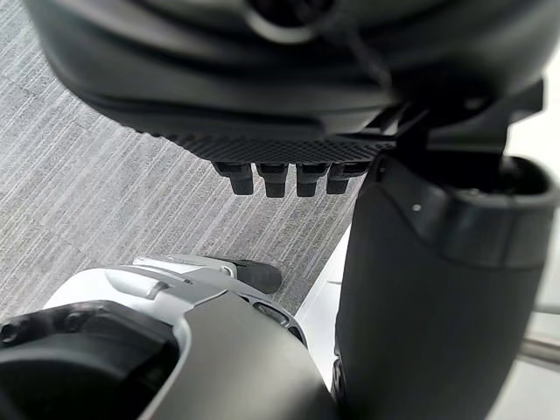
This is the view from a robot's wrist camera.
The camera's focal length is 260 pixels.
Of point 166,220 and point 448,187, the one sitting further away is point 166,220.
Between point 150,143 and point 59,314, the lens is nearest to point 59,314.
The camera is separated from point 86,202 by 0.548 meters.
